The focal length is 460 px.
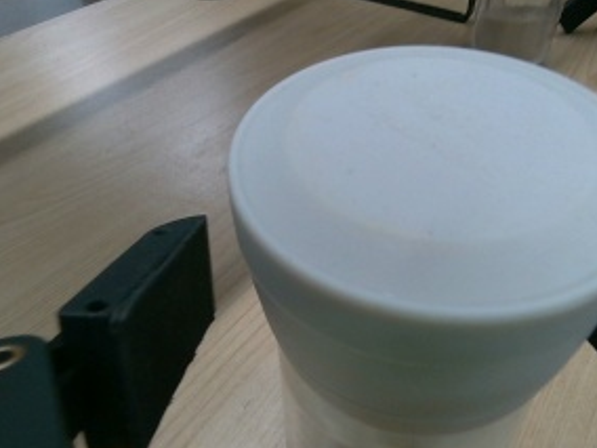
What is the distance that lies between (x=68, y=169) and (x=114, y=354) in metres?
0.271

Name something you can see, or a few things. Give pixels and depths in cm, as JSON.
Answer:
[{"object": "white lid", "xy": [442, 194], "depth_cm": 7.6}]

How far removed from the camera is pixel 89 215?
0.894ft

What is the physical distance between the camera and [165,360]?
0.078m

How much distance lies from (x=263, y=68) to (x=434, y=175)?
32.7cm

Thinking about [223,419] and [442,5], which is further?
[442,5]

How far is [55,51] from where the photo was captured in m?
0.427

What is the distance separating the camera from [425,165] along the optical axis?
0.082m

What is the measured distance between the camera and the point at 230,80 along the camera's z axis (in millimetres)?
368

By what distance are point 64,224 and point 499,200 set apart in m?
0.256

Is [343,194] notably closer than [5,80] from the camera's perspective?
Yes

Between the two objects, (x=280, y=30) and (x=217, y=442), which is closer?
(x=217, y=442)

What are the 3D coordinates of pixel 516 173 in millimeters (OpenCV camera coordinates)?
(39, -9, 79)

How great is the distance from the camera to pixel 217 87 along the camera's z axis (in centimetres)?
36.2

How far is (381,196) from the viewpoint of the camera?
77mm

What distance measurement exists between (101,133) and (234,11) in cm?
22.0

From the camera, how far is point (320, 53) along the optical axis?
391 millimetres

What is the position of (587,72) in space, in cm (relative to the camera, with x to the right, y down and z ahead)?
(23.0, -12.1, 33.9)
